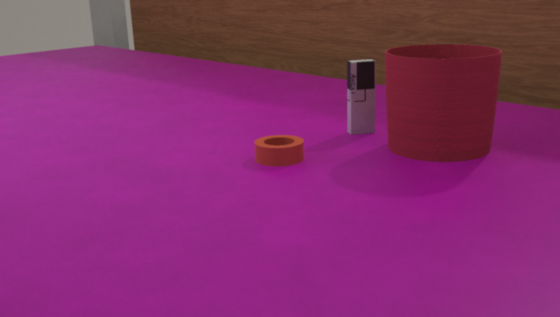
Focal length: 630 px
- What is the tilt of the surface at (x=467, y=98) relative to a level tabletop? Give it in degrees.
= 88
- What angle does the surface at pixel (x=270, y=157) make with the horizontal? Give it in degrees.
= 90
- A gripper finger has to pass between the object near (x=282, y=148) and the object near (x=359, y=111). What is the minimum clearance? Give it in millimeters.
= 94
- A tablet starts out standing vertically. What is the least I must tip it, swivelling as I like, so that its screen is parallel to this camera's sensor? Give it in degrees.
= 17
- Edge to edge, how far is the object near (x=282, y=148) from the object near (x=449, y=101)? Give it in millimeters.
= 92
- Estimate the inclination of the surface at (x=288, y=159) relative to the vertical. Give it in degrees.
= 0
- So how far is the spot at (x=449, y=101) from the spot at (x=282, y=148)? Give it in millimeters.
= 166
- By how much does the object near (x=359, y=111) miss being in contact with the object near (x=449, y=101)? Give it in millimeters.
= 32
